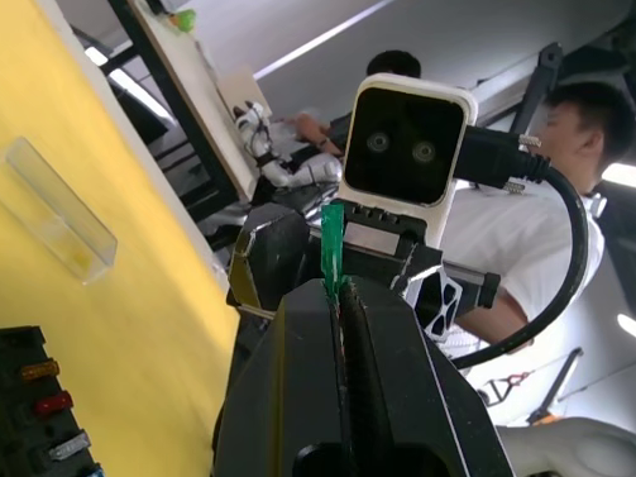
| the teal fuse at pixel x=333, y=246 z distance from camera | 0.10 metres |
| spatial distance point x=422, y=257 to the teal fuse at pixel x=333, y=246 | 0.08 metres |
| point x=158, y=342-point x=385, y=301 closer to camera | point x=385, y=301 |
| 3D distance between point x=385, y=301 and point x=10, y=339 | 0.18 metres |
